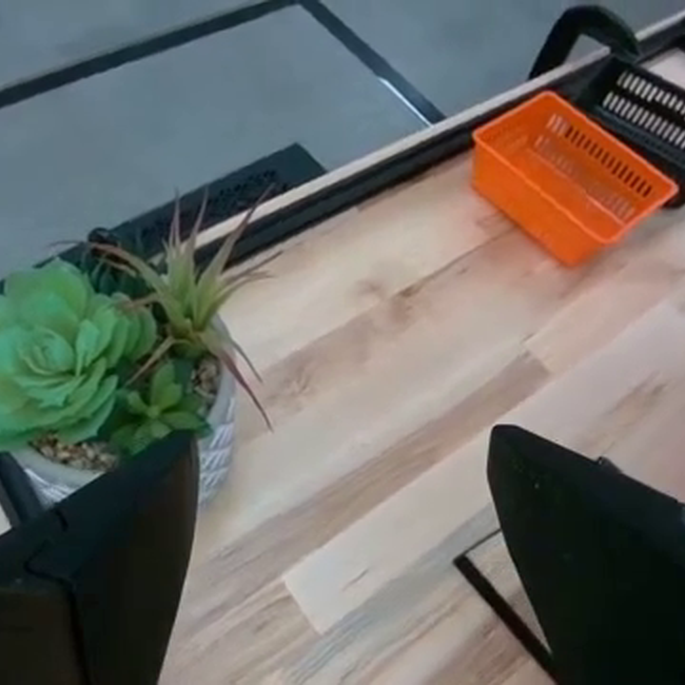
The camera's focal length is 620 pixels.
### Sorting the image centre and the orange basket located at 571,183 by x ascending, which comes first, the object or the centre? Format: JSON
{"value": "the centre"}

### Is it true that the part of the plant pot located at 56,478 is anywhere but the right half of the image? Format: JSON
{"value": "yes"}

